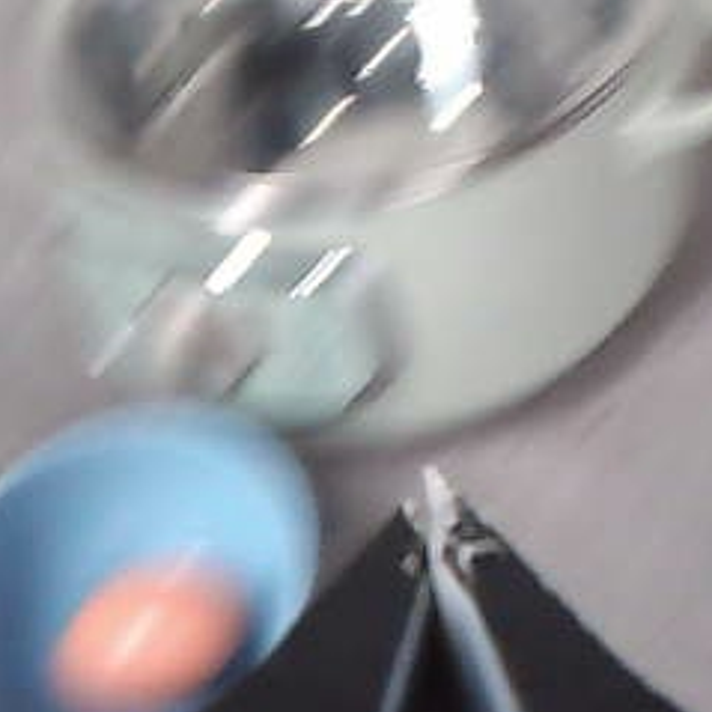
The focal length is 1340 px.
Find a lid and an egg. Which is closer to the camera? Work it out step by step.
Lid: pixel (218, 13), depth: about 53.5 cm
Egg: pixel (165, 624), depth: about 41.9 cm
Compare the depths: 41.9 < 53.5
Closer to the camera: egg
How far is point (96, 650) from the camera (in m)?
0.421
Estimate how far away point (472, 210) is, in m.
0.402
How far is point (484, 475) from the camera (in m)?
0.486
